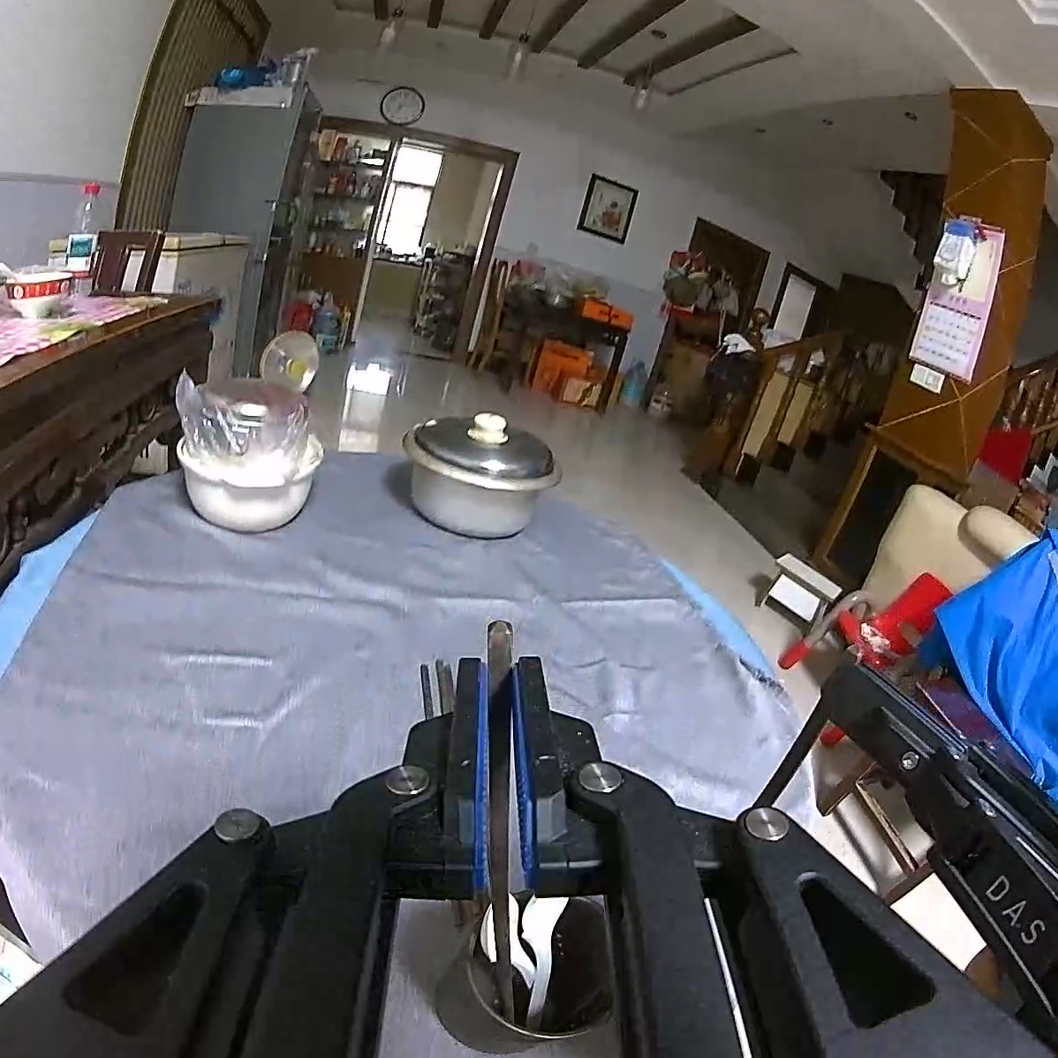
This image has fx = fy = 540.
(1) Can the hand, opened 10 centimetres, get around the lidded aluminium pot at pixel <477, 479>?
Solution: no
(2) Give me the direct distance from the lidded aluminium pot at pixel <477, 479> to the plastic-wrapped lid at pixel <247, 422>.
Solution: 27.9 centimetres
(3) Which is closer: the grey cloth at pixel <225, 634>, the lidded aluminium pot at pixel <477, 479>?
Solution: the grey cloth
